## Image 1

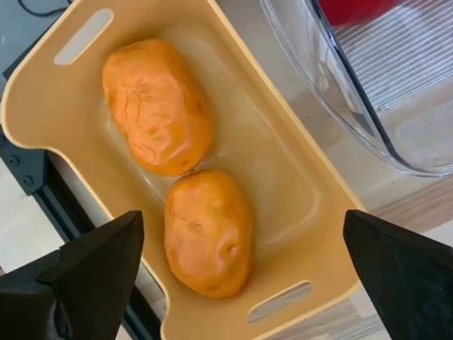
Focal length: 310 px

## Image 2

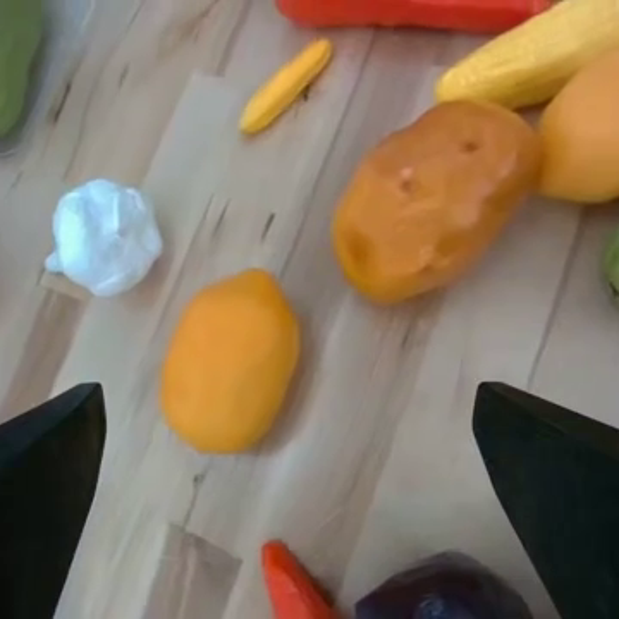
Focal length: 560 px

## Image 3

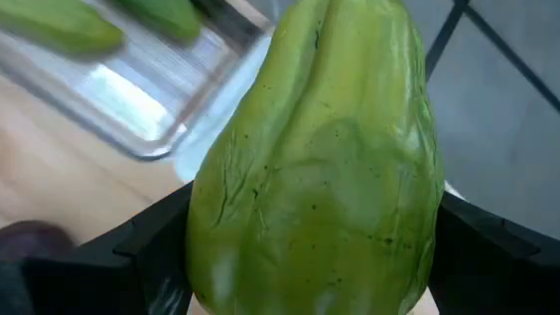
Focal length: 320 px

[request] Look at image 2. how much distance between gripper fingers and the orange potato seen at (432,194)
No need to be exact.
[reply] Distance from the claw tips to the orange potato seen at (432,194) is estimated at 5 inches.
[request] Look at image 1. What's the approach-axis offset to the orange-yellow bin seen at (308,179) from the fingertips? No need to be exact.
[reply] Along where the gripper points, the separation between its tips and the orange-yellow bin seen at (308,179) is 5 inches.
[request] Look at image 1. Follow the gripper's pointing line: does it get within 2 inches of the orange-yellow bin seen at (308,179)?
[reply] No
